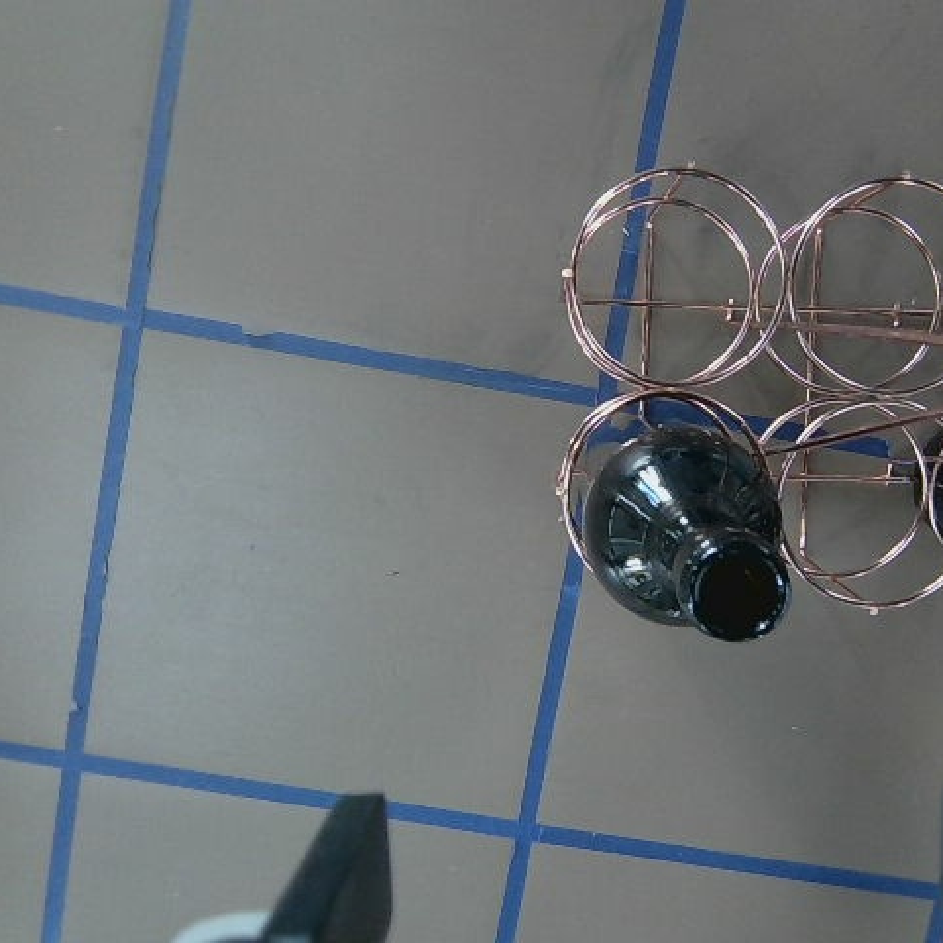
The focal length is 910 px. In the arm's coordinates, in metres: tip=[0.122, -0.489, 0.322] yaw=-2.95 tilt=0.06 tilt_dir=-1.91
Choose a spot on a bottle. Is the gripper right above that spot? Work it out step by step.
Bottle: pixel (680, 515)
Spot straight below the gripper: (598, 557)
Gap right in the image ≈ 0.021 m
Gap up in the image ≈ 0.039 m
Image right, in the arm's axes = (cos(yaw), sin(yaw)) = (cos(-2.95), sin(-2.95)) = (-0.982, -0.190)
Image up, in the arm's axes = (-sin(yaw), cos(yaw)) = (0.190, -0.982)
Move = gap right × image right + gap up × image up = 0.021 × (-0.982, -0.190) + 0.039 × (0.190, -0.982) = (-0.013, -0.042) m
Target = tip + move = (0.122, -0.489) + (-0.013, -0.042) = (0.109, -0.531) m
Length of the move = √((-0.013)² + (-0.042)²) = 0.044 m
Lined up (within 0.02 m)? 0.044 ≥ 0.02, so no
